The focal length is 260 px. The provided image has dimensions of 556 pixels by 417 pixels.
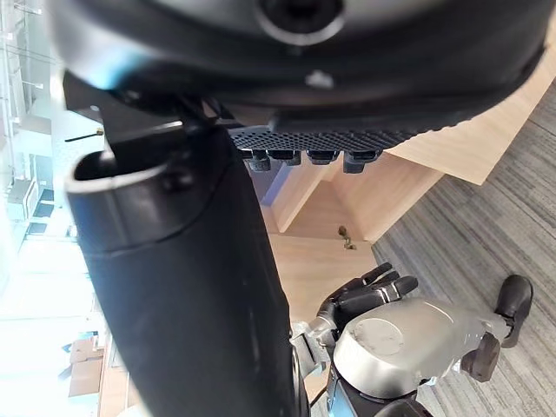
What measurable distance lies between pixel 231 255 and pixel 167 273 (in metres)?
0.015

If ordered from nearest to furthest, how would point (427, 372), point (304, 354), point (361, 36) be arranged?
1. point (361, 36)
2. point (427, 372)
3. point (304, 354)

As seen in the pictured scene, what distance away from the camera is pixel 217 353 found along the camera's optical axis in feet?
0.199

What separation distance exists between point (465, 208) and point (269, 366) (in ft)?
2.873

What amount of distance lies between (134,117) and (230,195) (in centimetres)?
2.5

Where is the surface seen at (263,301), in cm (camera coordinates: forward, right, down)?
(7.2, -0.6, 2.5)

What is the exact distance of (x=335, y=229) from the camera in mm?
1008

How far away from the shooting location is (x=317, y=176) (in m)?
0.666

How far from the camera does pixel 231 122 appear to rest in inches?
2.40

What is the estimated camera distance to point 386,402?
26.8 centimetres

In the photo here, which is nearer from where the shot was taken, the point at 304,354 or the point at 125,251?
the point at 125,251

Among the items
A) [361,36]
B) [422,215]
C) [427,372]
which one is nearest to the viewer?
[361,36]

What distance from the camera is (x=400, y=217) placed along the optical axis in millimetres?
954

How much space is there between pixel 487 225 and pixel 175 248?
2.872 ft

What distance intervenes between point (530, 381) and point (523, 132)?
1.985ft

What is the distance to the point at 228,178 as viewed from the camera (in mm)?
63

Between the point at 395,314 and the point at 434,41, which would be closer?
the point at 434,41

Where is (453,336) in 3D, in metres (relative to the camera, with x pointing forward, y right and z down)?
(0.344, 0.223, 0.164)

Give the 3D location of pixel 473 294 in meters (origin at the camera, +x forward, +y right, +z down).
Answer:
(0.727, 0.525, 0.228)

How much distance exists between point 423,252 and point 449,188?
0.723 ft

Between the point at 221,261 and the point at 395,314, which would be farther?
the point at 395,314

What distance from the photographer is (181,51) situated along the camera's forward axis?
0.044m

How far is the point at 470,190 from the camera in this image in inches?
29.81
